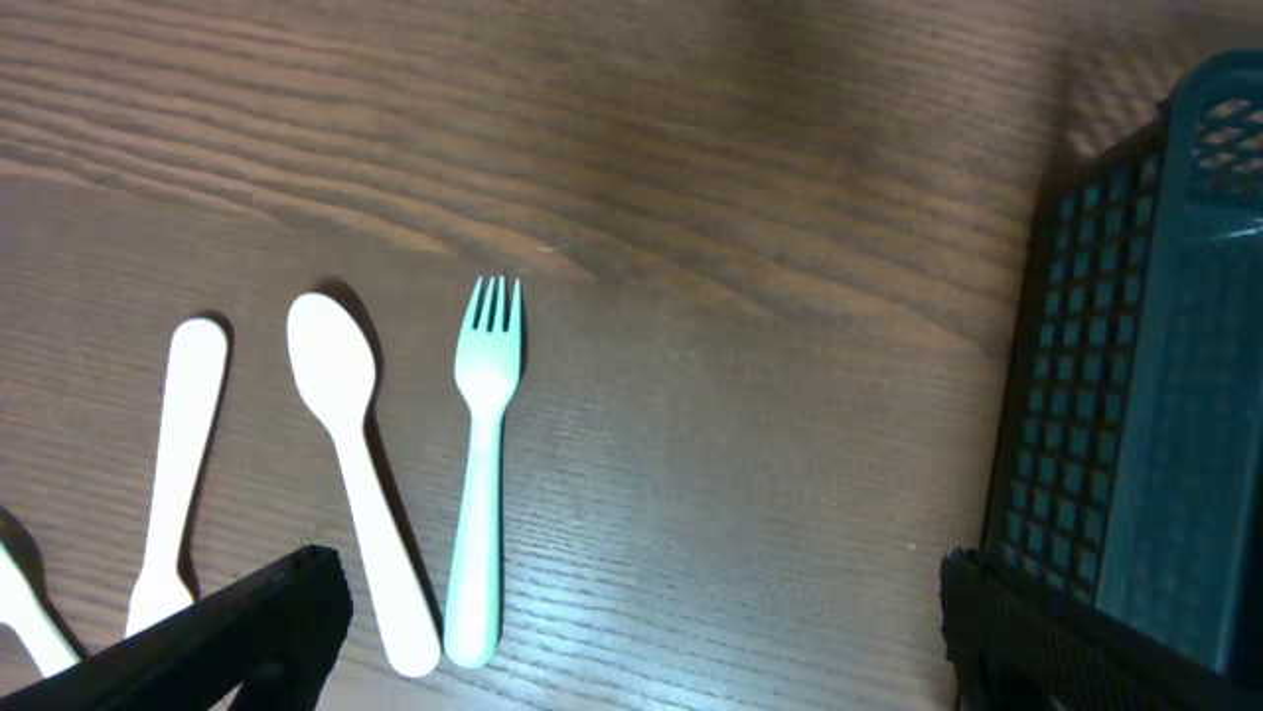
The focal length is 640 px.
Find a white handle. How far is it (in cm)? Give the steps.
Position in the image: (470, 632)
Opposite edges: (472, 666), (474, 417)
Size in the image = √((474 - 472)² + (666 - 417)²) = 249 px
Real size ≈ 10.2 cm
Depth = focal length × real size / size in the image = 640 × 10.2 / 249 = 26.2 cm
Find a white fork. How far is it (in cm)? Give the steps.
Position in the image: (488, 346)
Opposite edges: (468, 666), (493, 276)
Size in the image = √((493 - 468)² + (666 - 276)²) = 391 px
Real size ≈ 16.0 cm
Depth = focal length × real size / size in the image = 640 × 16.0 / 391 = 26.2 cm
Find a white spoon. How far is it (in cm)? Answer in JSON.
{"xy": [330, 354], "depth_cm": 25.9}
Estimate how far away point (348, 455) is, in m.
0.263
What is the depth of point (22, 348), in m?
0.270
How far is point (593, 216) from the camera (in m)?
0.266
